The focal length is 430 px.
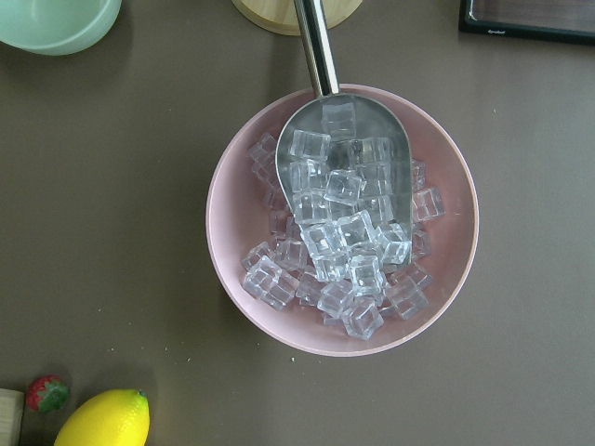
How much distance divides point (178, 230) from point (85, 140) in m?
0.13

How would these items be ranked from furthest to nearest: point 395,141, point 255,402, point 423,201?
point 255,402 > point 423,201 > point 395,141

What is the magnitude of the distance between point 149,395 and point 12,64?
348 mm

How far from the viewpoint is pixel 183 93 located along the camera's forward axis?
41.6 centimetres

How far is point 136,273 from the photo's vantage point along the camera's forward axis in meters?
0.41

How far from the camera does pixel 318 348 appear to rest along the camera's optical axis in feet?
1.02

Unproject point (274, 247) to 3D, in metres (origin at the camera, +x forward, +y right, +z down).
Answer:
(0.371, -0.021, 0.022)

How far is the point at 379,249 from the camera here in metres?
0.32

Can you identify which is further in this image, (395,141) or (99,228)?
(99,228)

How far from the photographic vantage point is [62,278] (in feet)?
1.35

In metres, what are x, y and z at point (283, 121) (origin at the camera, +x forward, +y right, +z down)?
(0.334, -0.012, -0.078)

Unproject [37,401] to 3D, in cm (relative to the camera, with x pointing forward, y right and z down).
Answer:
(37.6, -22.9, 15.8)

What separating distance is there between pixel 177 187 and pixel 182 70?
0.11m

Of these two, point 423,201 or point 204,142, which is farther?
point 204,142

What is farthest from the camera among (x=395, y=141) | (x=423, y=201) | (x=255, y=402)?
(x=255, y=402)

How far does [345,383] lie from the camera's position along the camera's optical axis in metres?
0.40

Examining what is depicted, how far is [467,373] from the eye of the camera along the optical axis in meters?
0.40

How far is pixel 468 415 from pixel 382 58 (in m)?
0.35

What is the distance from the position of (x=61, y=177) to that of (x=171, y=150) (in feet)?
0.36

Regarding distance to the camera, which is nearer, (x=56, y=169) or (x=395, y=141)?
(x=395, y=141)

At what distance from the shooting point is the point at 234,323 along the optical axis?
406 millimetres

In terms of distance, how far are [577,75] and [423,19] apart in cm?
15.7

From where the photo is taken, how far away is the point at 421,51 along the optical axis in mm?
414
